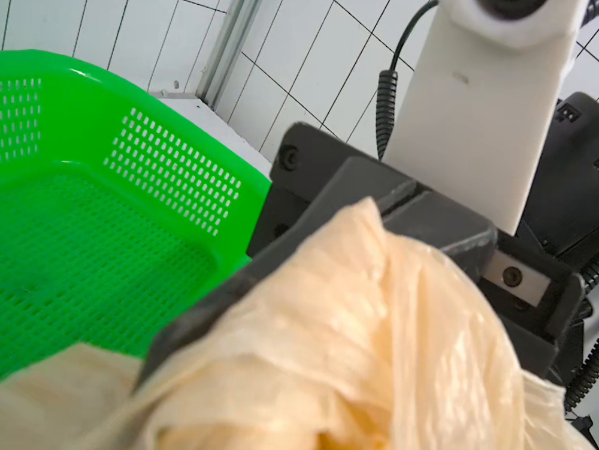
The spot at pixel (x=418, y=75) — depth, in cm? The spot at pixel (x=418, y=75) sits about 11.4 cm away.
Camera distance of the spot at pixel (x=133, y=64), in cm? Roughly 67.2 cm.
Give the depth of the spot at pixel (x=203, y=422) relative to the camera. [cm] Roughly 4.7 cm.
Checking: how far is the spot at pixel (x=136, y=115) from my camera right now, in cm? Roughly 46.9 cm.
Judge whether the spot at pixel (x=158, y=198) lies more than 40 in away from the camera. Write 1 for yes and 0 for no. 0
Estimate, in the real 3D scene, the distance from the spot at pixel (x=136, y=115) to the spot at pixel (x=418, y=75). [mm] It comes to 409 mm.
